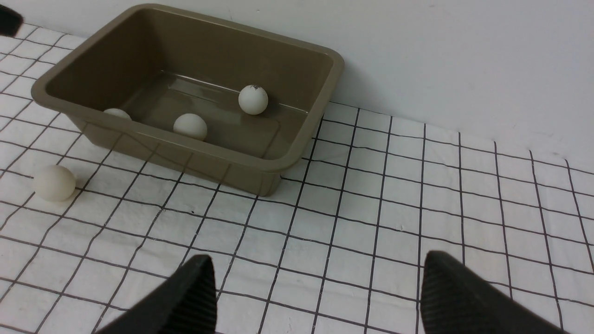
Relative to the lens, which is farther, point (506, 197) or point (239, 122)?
point (239, 122)

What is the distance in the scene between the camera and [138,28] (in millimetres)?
579

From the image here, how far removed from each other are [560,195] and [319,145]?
31.3 centimetres

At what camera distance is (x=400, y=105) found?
0.601 meters

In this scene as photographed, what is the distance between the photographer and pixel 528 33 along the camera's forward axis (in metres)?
0.479

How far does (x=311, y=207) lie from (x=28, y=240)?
0.978 ft

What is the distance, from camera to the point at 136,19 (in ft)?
1.874

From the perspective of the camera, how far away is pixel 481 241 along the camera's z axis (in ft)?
1.578

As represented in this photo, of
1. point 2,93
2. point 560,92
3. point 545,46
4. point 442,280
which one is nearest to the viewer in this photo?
point 442,280

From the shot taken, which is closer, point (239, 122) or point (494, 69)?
point (494, 69)

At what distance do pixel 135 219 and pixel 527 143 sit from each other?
0.516 m

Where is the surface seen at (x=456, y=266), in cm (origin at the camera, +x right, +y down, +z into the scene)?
(3.7, 2.3, 10.4)

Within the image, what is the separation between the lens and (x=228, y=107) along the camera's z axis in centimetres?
59.5

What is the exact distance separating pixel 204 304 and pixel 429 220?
42.6 cm

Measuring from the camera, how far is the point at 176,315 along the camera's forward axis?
0.087 m

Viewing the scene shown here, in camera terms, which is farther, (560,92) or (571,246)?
(560,92)

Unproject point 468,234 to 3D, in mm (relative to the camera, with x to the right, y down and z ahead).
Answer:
(187, 68, 487)

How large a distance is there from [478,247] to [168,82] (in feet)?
1.557

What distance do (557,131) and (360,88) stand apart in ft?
0.874

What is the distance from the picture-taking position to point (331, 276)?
1.430 feet

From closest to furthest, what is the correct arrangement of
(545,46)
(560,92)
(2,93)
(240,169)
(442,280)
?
(442,280), (240,169), (545,46), (560,92), (2,93)

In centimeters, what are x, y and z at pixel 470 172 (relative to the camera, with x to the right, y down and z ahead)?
(21.5, -0.3, 55.3)

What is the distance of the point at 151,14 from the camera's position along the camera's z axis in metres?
0.579
